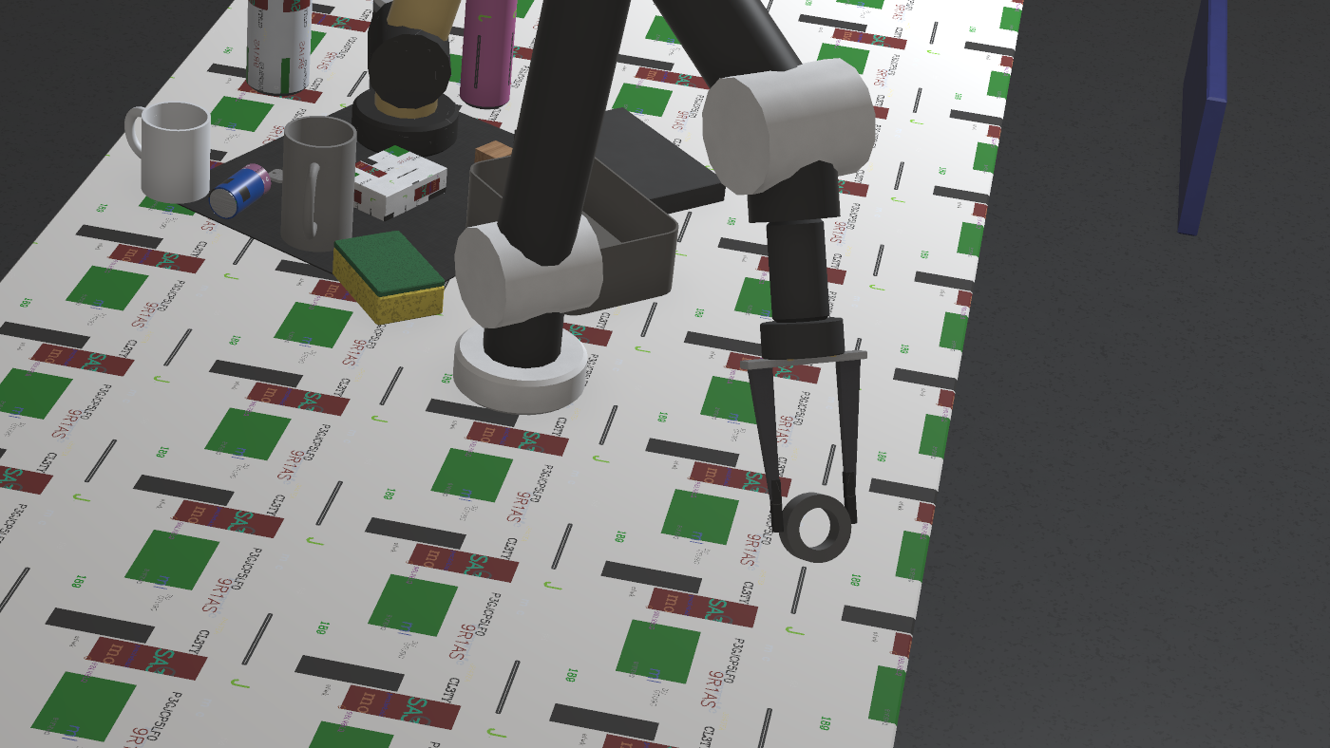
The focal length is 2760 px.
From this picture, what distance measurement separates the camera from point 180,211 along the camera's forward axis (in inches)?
104.35

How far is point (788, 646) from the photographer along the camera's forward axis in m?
2.142

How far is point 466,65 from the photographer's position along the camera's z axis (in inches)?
113.75

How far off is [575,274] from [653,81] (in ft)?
2.292

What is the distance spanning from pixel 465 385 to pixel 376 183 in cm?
35.3

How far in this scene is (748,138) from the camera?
6.651 feet

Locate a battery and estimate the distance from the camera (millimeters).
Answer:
(239, 191), 2634 millimeters

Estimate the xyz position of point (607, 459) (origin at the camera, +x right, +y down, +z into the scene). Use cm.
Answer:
(-4.9, 7.3, 234.7)

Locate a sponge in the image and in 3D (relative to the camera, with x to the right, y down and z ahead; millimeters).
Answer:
(388, 277), at (-251, -87, 2503)

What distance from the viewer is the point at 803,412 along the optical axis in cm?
244.6

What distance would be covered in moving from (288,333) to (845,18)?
3.267 ft

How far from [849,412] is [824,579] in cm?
19.5

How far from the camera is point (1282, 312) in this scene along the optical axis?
14.545ft

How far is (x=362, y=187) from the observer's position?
8.760 feet

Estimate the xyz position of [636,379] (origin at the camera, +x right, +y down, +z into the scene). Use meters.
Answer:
(-0.026, 0.005, 2.466)

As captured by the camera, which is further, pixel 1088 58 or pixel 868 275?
pixel 1088 58

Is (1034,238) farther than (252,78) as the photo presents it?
Yes

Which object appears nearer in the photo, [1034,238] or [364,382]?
[364,382]

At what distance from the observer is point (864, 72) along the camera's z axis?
10.133ft
